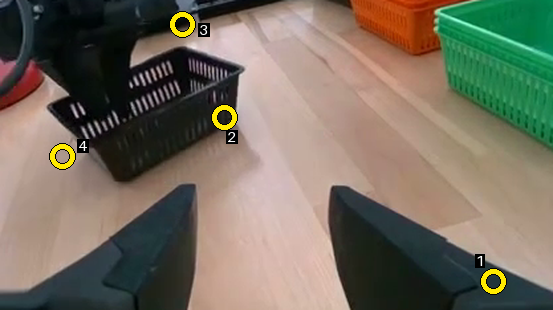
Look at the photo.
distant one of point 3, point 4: Point 3.
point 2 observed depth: 38.5cm.
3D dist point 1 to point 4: 40.5cm.
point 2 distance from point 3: 36.0cm.
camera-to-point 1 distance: 6.5cm.
